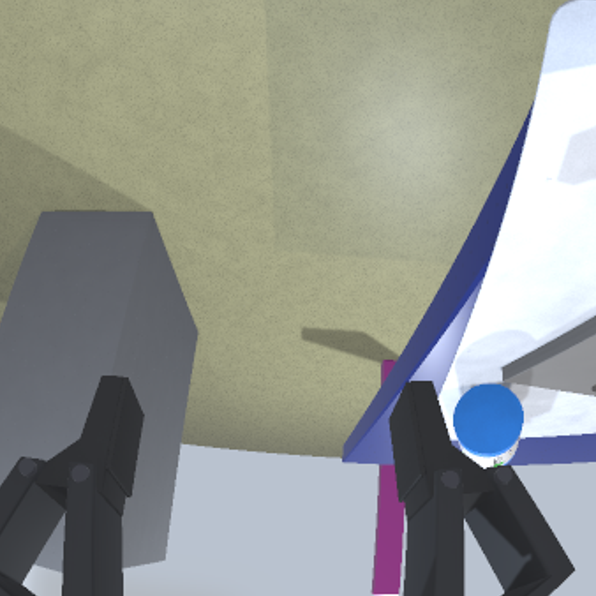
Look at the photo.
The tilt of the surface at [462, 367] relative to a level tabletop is 1°.
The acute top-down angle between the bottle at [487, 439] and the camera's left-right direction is 67°.
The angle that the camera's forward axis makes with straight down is 62°.
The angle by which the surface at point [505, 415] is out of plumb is 0°.
